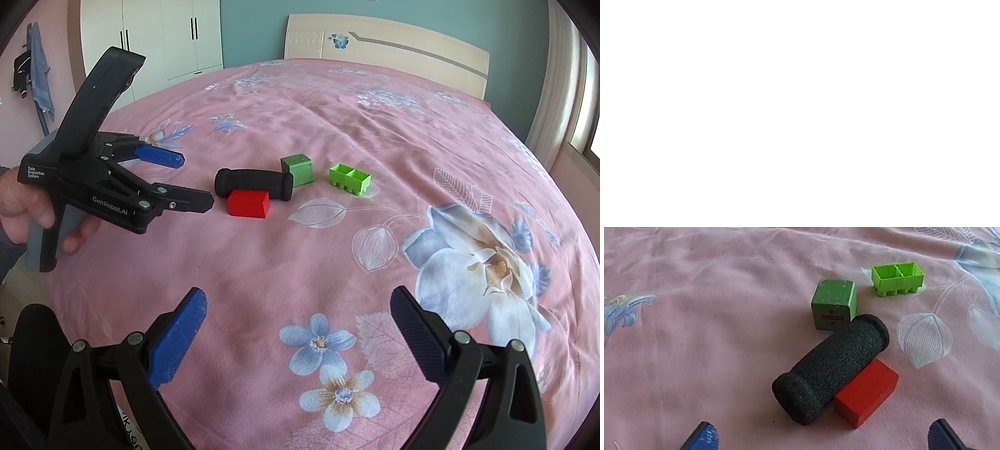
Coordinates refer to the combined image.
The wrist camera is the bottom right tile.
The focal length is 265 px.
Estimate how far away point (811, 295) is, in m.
0.230
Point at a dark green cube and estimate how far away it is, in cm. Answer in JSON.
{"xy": [834, 304], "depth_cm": 18.9}
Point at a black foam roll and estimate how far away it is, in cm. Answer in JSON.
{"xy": [830, 372], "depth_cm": 15.3}
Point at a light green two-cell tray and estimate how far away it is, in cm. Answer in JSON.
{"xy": [898, 278], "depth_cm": 21.5}
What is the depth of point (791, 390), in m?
0.142
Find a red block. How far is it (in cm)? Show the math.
Position in the image: (866, 392)
Endpoints: (841, 417), (890, 368)
Size in pixels = √((890 − 841)² + (417 − 368)²) = 69 px
Real size ≈ 4.3 cm
Depth = focal length × real size / size in pixels = 265 × 4.3 / 69 = 16.5 cm
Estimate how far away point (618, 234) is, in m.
0.335
